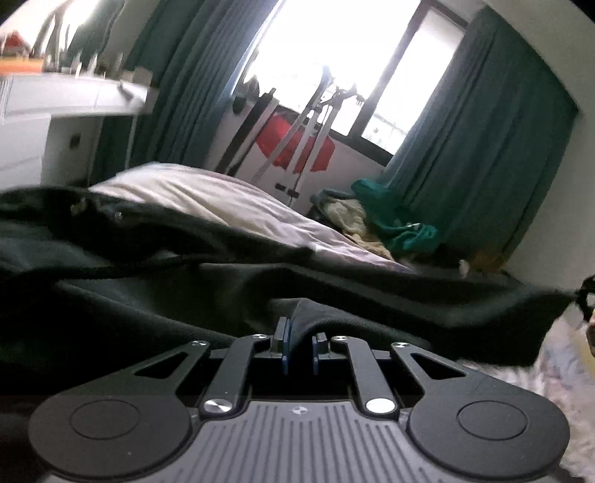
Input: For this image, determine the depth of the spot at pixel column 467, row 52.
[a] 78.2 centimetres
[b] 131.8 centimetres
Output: [b] 131.8 centimetres
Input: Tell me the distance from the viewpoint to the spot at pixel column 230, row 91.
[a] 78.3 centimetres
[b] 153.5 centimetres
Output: [b] 153.5 centimetres
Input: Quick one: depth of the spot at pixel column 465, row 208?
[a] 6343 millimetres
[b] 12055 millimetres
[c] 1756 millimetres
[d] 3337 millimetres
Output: [c] 1756 millimetres
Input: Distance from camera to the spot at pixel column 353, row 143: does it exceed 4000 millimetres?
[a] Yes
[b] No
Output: [b] No
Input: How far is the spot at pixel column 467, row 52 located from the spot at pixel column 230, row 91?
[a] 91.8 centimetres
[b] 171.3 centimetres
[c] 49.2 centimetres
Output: [b] 171.3 centimetres
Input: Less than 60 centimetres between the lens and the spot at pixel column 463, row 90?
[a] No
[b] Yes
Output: [a] No
